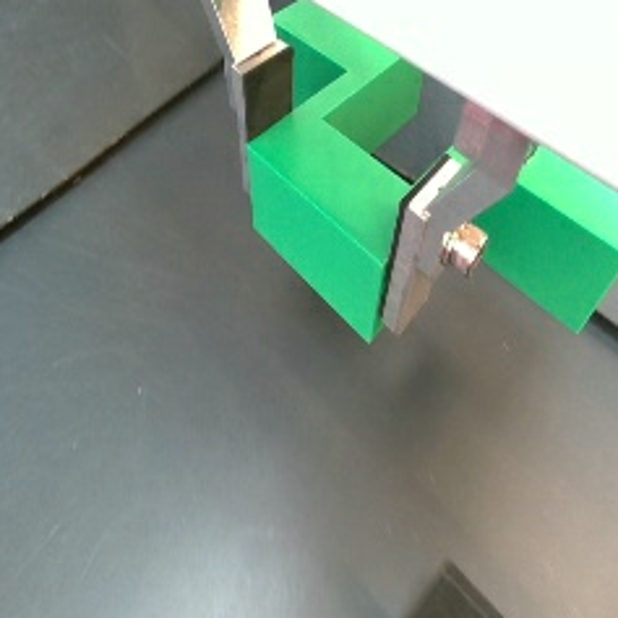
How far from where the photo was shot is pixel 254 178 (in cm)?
15.8

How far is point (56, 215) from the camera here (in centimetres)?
25.8

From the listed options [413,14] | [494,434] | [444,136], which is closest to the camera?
[413,14]

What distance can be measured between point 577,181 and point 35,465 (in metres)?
0.247

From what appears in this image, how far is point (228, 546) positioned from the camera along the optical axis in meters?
0.175

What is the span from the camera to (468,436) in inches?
7.83

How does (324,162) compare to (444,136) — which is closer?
(324,162)

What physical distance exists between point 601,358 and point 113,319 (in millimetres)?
266

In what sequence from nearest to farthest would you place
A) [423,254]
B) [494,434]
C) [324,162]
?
[423,254], [324,162], [494,434]

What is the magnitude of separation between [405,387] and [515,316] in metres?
0.074

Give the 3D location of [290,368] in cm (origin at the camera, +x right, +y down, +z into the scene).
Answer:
(-1.0, 2.3, 21.3)

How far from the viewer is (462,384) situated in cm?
21.1

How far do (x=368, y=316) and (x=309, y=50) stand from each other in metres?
0.111

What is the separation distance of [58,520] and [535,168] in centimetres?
22.6

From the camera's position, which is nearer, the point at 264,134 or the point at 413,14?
the point at 413,14

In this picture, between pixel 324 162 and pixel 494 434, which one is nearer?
pixel 324 162

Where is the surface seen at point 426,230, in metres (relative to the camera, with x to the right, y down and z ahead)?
(0.032, -0.016, 0.112)

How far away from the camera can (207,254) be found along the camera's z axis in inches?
9.67

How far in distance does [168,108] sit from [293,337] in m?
0.181

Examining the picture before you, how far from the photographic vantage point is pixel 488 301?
23.4cm

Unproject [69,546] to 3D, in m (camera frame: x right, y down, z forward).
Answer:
(-0.104, 0.077, 0.173)

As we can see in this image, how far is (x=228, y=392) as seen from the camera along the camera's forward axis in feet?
0.678

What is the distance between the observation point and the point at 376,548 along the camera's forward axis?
176 millimetres
